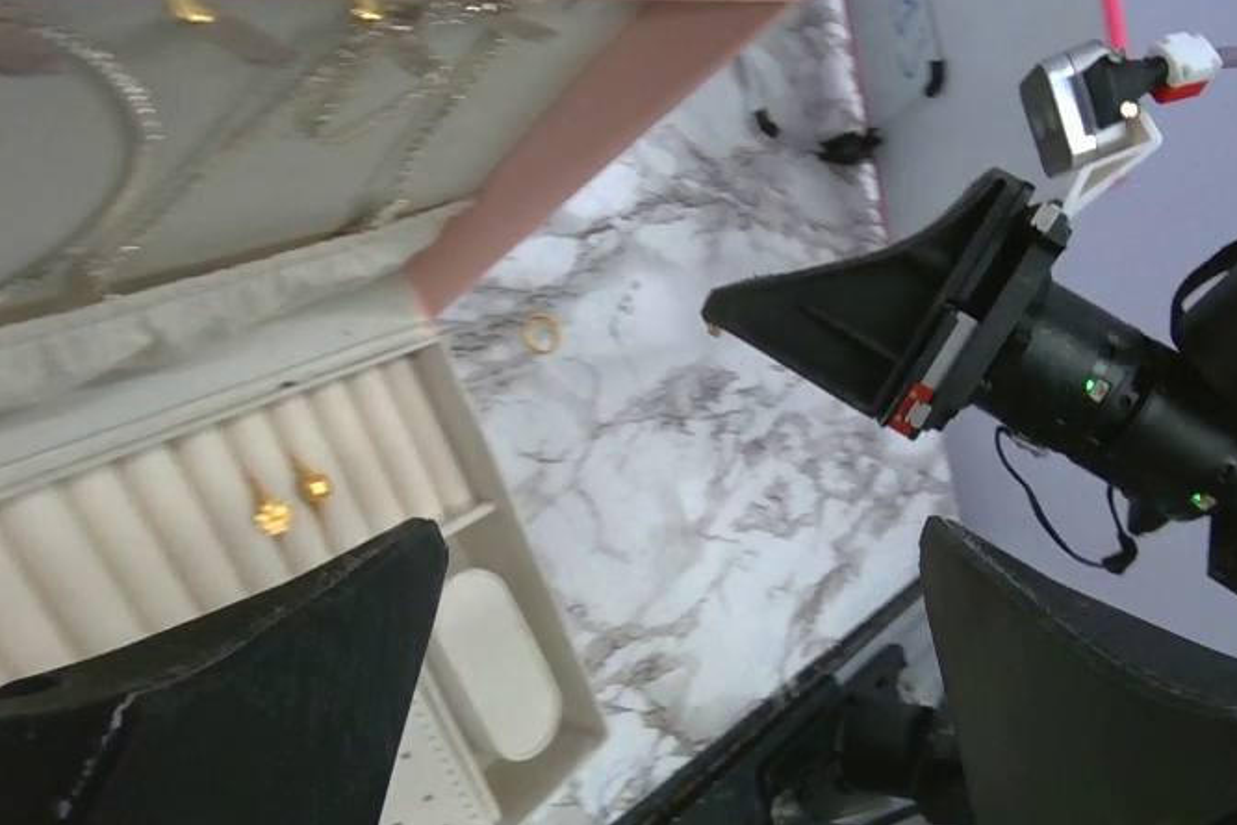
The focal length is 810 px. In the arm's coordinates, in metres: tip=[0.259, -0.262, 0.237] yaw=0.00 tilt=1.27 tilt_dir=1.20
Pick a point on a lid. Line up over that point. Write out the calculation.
Lid: pixel (557, 130)
Spot straight below the gripper: (225, 576)
Error right in the picture ~ 0.005 m
Error up in the picture ~ 0.107 m
Picture right, in the arm's axes = (cos(yaw), sin(yaw)) = (cos(0.00), sin(0.00)) = (1.000, 0.000)
Picture up, in the arm's axes = (-sin(yaw), cos(yaw)) = (0.000, 1.000)
Move = error right * picture right + error up * picture up = 0.005 * (1.000, 0.000) + 0.107 * (0.000, 1.000) = (0.005, 0.107) m
Goal = tip + move = (0.259, -0.262) + (0.005, 0.107) = (0.264, -0.155) m
Distance to move = sqrt(0.005**2 + 0.107**2) = 0.107 m
Lined up already (within 0.02 m)? 0.107 >= 0.02, so no
